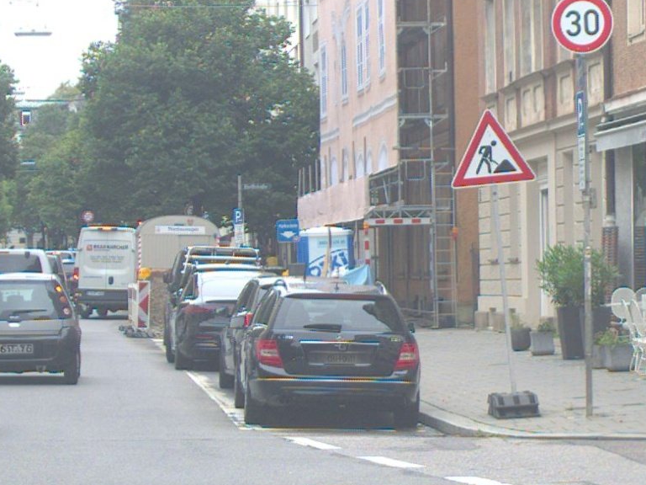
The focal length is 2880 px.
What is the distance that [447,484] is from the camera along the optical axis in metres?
20.3

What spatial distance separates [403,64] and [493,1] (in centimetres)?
419

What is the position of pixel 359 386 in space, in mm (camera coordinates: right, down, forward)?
(359, 1393, 28238)

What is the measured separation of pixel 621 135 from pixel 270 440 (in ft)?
73.6

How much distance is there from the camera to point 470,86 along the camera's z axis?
6740cm

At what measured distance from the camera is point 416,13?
6494 cm

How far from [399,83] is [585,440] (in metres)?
42.6

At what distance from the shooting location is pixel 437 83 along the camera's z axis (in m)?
72.2

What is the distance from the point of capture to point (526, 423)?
27.7m

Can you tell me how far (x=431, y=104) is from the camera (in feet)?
241

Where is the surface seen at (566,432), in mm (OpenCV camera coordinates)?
(2251, 1742, 26683)

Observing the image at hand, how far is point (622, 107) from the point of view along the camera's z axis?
46333mm

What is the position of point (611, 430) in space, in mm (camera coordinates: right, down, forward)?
(2639, 1712, 26402)

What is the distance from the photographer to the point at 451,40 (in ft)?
231

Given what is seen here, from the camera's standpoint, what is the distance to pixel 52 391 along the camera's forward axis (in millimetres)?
34840

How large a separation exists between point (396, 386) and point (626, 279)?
1140 centimetres
